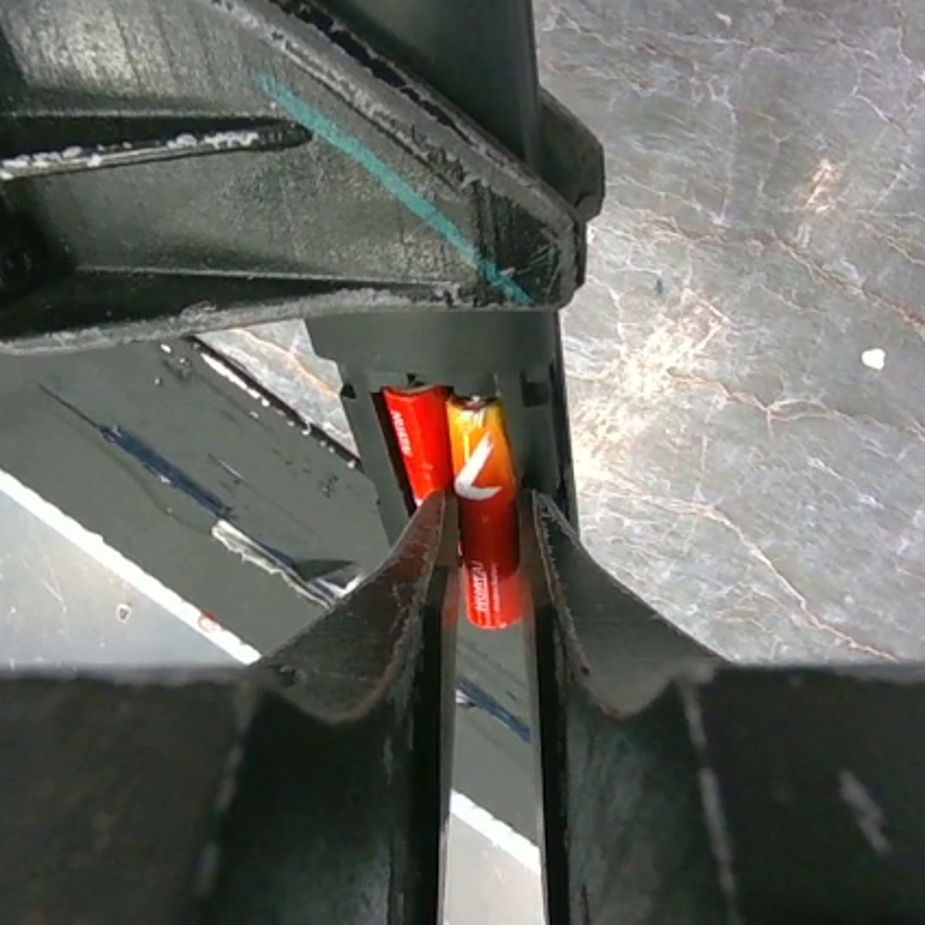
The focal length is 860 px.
- estimated depth of the orange battery seen at (487, 489) (cm): 14
